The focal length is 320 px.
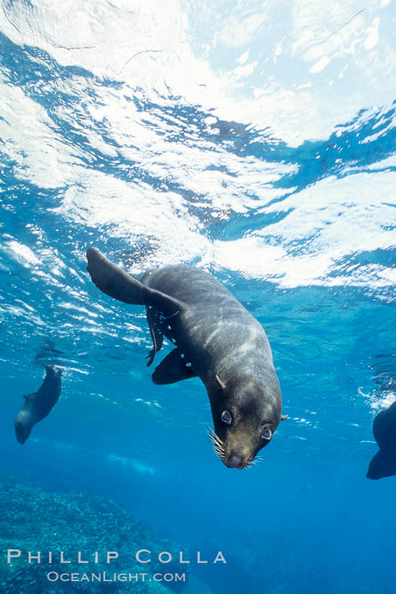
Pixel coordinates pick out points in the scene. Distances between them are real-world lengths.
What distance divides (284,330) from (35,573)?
13453 mm

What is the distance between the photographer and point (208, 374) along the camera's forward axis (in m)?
2.80

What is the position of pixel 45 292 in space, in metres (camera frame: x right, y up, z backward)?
(-6.08, 0.21, -12.91)

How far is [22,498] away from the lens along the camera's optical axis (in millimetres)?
21621

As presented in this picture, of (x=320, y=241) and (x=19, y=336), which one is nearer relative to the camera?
(x=320, y=241)

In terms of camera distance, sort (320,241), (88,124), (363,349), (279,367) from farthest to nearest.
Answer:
1. (279,367)
2. (363,349)
3. (320,241)
4. (88,124)

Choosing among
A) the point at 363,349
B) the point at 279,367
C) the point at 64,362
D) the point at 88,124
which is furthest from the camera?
the point at 64,362

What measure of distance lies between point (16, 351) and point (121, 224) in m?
16.0

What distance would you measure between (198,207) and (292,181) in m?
2.30

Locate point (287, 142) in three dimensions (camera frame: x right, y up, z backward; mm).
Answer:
(1807, 3138, -6491)

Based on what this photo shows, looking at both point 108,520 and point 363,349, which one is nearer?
point 363,349

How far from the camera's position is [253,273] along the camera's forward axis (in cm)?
1029

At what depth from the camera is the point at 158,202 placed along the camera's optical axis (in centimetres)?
814

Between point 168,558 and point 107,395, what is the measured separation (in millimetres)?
12078

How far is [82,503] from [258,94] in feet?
95.6

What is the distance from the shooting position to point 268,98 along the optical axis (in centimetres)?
576

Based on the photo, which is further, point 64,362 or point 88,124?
point 64,362

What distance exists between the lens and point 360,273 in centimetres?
962

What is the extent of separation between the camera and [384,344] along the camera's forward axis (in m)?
12.8

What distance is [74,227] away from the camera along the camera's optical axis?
368 inches

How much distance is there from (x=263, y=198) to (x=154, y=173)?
265 cm

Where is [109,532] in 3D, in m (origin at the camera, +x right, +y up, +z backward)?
(-5.60, -14.82, -20.83)

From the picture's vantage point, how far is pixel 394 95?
17.8ft
